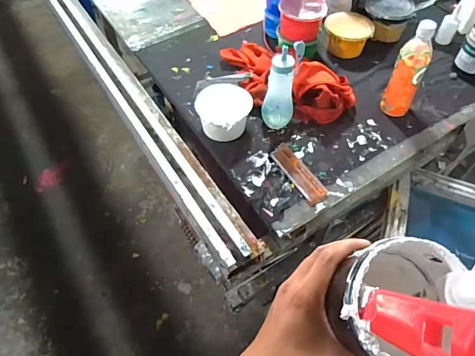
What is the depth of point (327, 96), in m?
0.757
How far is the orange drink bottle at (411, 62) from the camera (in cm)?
77.6
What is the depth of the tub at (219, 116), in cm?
80.0
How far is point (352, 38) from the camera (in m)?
0.931
